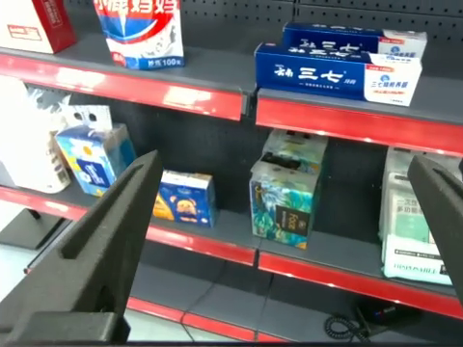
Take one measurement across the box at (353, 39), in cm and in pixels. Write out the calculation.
True size ≈ 22.8 cm
Endpoints: (283, 34), (425, 45)
Apparent size = √((425 − 283)² + (45 − 34)²) = 142 px
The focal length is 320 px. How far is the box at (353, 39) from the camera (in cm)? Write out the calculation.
Distance from the camera = focal length × true size / apparent size = 320 × 22.8 / 142 = 51.4 cm
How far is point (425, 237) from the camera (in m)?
0.69
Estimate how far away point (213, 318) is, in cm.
97.3
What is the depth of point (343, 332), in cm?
96.3
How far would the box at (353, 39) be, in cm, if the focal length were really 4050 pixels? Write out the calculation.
Distance from the camera = focal length × true size / apparent size = 4050 × 22.8 / 142 = 650.3 cm
